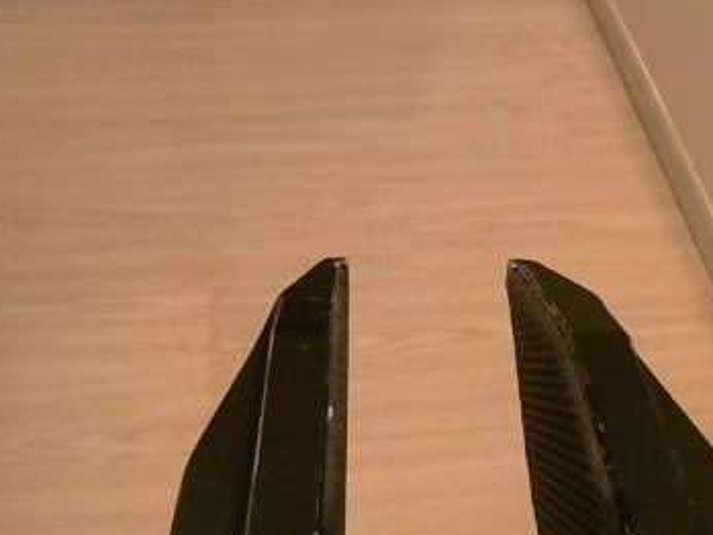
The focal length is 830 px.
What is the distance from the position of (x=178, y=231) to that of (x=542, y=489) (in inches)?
37.76

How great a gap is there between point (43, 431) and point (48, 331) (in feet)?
0.378

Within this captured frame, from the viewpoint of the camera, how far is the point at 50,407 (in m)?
0.898

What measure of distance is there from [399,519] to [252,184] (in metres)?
0.447

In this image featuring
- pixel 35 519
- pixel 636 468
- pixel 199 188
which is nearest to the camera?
pixel 636 468

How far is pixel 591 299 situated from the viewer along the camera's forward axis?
99mm

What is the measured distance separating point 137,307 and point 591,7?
80.1 centimetres

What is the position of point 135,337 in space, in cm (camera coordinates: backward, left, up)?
(-94.2, 24.2, -7.6)

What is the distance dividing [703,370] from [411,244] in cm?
35.3

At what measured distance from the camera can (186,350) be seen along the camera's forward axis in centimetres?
93.5

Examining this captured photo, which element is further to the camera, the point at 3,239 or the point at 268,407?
the point at 3,239

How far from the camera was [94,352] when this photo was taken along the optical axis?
3.058ft

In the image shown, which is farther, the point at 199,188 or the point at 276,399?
the point at 199,188

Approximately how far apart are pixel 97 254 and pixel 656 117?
0.715m

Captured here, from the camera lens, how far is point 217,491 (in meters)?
0.075

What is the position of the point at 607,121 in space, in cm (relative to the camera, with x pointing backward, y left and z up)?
(-114.3, -34.5, 20.0)

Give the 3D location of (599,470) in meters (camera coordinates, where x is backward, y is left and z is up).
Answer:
(-0.075, -0.021, -0.017)

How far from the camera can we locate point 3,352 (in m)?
0.932

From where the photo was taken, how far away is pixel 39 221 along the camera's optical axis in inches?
40.48

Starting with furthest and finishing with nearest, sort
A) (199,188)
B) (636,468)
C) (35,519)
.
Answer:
(199,188)
(35,519)
(636,468)

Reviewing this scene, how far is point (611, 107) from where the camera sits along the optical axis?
3.800 feet

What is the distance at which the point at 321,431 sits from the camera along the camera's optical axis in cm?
7.7

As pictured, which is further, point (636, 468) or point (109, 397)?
point (109, 397)
